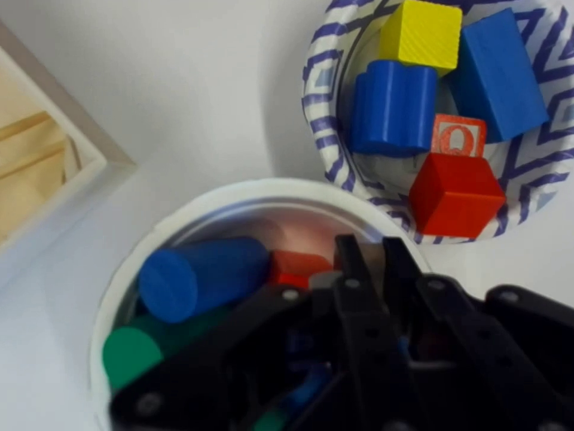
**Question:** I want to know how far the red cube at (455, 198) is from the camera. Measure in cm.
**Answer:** approx. 19.6 cm

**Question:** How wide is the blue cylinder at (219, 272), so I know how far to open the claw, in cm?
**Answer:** approx. 2.7 cm

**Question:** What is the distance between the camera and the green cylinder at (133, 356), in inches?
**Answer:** approx. 6.1 in

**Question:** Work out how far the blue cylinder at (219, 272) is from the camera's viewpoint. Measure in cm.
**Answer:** approx. 16.9 cm

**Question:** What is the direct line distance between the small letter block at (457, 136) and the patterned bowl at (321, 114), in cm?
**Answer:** approx. 7.3 cm

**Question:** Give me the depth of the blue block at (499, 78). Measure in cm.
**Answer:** approx. 21.9 cm

